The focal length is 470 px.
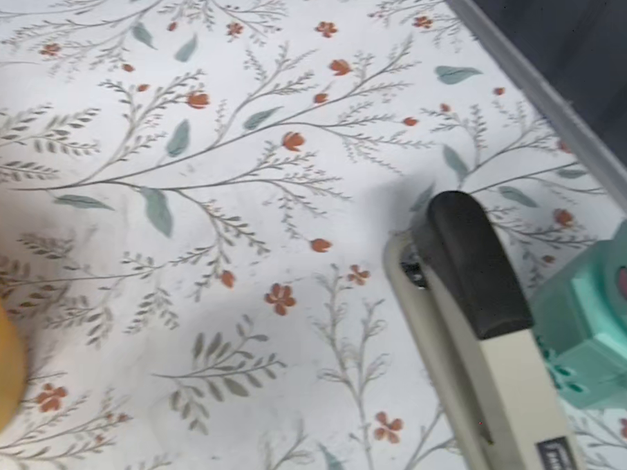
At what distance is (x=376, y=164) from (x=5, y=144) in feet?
0.835

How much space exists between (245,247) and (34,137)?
6.67 inches

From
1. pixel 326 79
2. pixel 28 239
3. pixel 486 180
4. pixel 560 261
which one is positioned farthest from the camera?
pixel 326 79

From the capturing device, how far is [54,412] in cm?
21.7

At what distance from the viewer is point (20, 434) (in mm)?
210

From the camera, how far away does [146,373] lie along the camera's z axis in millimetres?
233

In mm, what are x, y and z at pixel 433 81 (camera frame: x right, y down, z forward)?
(84, -106, 364)

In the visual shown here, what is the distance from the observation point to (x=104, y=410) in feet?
0.726

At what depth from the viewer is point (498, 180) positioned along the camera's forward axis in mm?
324

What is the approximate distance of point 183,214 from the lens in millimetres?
282

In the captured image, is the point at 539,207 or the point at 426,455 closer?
the point at 426,455

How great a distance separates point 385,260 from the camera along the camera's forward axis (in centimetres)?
27.9

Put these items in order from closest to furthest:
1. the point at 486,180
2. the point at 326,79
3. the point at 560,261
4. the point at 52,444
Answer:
1. the point at 52,444
2. the point at 560,261
3. the point at 486,180
4. the point at 326,79

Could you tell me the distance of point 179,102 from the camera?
0.327 meters

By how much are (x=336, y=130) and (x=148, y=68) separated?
15.0 cm

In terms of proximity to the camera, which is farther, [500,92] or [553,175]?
[500,92]

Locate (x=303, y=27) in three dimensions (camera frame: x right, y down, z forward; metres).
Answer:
(-0.011, -0.156, 0.379)

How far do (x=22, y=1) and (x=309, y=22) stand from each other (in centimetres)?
24.6

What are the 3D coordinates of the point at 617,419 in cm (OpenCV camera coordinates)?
(14.3, 8.3, 25.3)

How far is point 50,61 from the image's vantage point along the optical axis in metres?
0.334

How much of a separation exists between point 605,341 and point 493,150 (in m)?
0.165

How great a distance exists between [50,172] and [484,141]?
294 millimetres

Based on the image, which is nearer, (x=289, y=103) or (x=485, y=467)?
(x=485, y=467)
